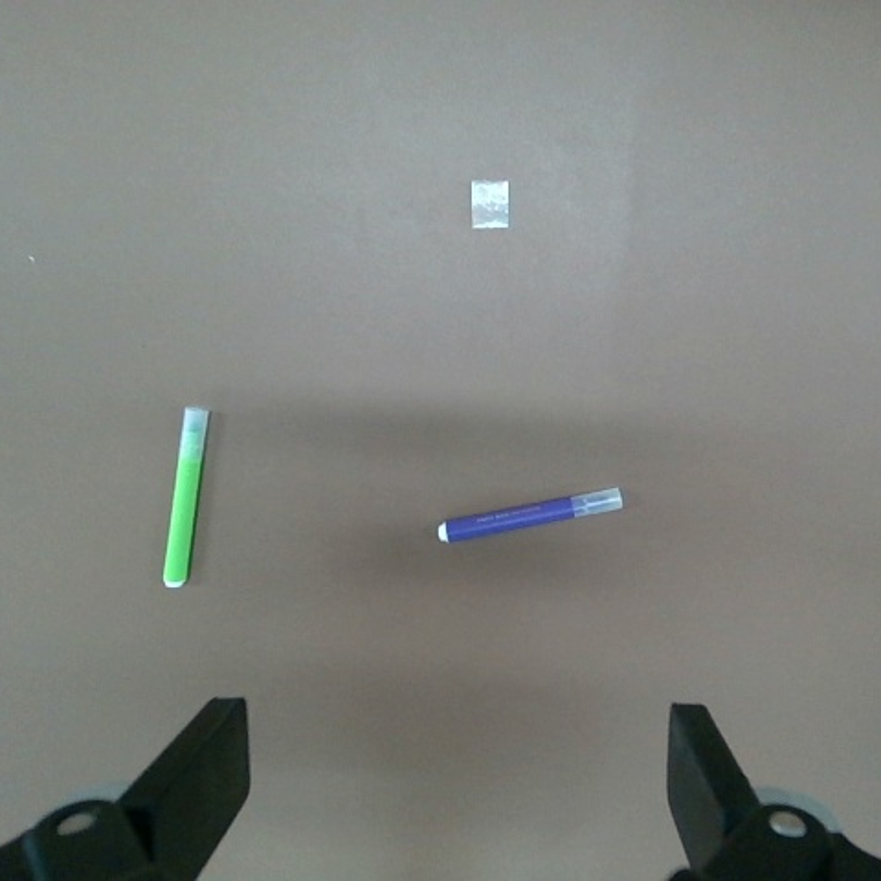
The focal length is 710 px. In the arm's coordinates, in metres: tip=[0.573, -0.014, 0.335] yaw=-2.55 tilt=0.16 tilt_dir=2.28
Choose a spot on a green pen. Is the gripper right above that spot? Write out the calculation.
Green pen: at (186, 498)
Going straight down, the gripper lands at: (482, 414)
Offset right in the image ≈ -0.213 m
Offset up in the image ≈ -0.056 m
Image right, in the arm's axes = (cos(yaw), sin(yaw)) = (cos(-2.55), sin(-2.55)) = (-0.830, -0.558)
Image up, in the arm's axes = (-sin(yaw), cos(yaw)) = (0.558, -0.830)
Move = offset right × image right + offset up × image up = -0.213 × (-0.830, -0.558) + (-0.056) × (0.558, -0.830) = (0.146, 0.165) m
Goal = tip + move = (0.573, -0.014) + (0.146, 0.165) = (0.719, 0.151) m
Length of the move = √(0.146² + 0.165²) = 0.220 m
Lined up (within 0.02 m)? 0.220 ≥ 0.02, so no
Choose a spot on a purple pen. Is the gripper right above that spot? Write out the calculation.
Purple pen: at (529, 514)
Going straight down, the gripper lands at: (482, 414)
Offset right in the image ≈ 0.032 m
Offset up in the image ≈ -0.072 m
Image right, in the arm's axes = (cos(yaw), sin(yaw)) = (cos(-2.55), sin(-2.55)) = (-0.830, -0.558)
Image up, in the arm's axes = (-sin(yaw), cos(yaw)) = (0.558, -0.830)
Move = offset right × image right + offset up × image up = 0.032 × (-0.830, -0.558) + (-0.072) × (0.558, -0.830) = (-0.067, 0.042) m
Goal = tip + move = (0.573, -0.014) + (-0.067, 0.042) = (0.506, 0.028) m
Length of the move = √((-0.067)² + 0.042²) = 0.079 m
Lined up (within 0.02 m)? 0.079 ≥ 0.02, so no
